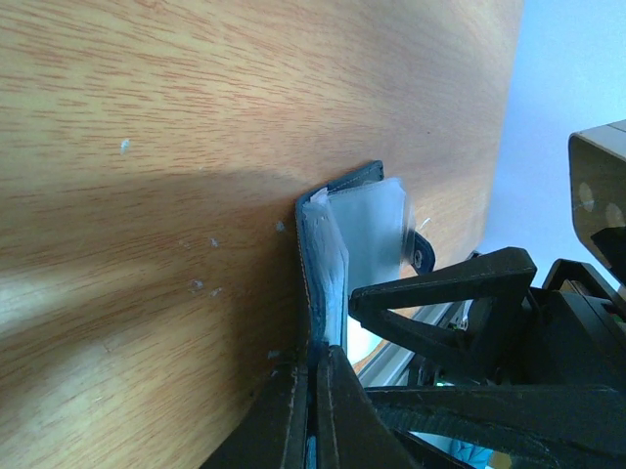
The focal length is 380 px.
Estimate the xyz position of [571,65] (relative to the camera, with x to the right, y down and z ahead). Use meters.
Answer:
(0.388, -0.246, 0.562)

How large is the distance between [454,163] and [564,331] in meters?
0.26

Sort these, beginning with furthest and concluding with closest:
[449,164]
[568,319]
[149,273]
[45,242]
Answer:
[449,164]
[568,319]
[149,273]
[45,242]

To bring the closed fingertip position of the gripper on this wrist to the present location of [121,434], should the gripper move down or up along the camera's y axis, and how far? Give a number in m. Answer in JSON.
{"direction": "down", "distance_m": 0.021}

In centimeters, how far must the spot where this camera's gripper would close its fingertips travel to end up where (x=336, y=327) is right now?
1.6

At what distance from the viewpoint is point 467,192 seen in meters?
0.45

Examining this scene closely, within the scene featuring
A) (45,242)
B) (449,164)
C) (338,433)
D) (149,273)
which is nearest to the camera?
(338,433)

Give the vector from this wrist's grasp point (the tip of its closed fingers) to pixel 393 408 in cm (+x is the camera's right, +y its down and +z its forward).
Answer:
(2.4, 1.9, 1.9)

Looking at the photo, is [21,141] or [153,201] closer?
[21,141]

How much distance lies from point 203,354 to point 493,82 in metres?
0.48

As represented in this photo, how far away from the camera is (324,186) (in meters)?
0.17

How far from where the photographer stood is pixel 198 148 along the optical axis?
0.350ft

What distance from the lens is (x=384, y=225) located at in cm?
19.4

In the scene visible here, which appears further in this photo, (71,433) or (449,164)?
(449,164)

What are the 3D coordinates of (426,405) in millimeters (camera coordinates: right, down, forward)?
(34, 51, 111)

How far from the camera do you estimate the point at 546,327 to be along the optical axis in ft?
0.50

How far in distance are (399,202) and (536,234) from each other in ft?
1.77

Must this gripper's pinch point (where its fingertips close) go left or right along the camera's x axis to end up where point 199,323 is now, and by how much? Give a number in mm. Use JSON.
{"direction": "left", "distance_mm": 35}

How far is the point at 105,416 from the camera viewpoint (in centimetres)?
9.7

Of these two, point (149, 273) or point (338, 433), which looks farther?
point (149, 273)

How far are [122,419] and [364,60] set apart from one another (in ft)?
0.56

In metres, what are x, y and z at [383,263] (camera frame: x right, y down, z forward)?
(0.038, 0.016, 0.199)

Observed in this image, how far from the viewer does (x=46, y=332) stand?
8.2 centimetres

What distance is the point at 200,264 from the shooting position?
11.5 centimetres

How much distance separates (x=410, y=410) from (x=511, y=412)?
0.03 m

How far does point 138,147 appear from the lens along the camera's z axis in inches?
3.60

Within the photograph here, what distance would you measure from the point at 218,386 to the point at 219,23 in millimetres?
115
